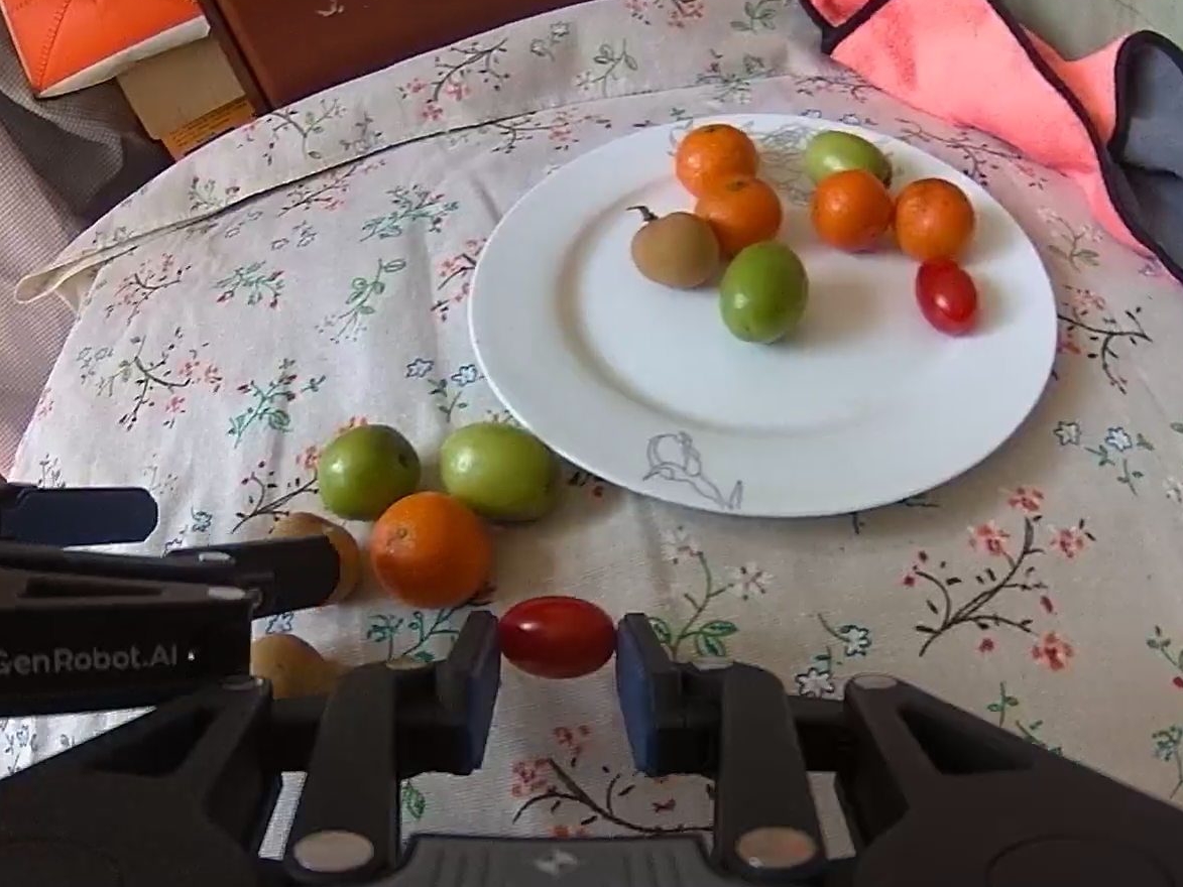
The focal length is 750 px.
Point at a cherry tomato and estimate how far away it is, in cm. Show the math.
Position in the image: (557, 636)
Endpoints: (557, 596), (557, 679)
Size in the image = 679 - 596 = 83 px
Actual size ≈ 1.6 cm
Depth = focal length × actual size / size in the image = 750 × 1.6 / 83 = 14.5 cm
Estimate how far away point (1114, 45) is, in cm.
22.9
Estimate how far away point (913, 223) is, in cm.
22.9
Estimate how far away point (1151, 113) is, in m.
0.23
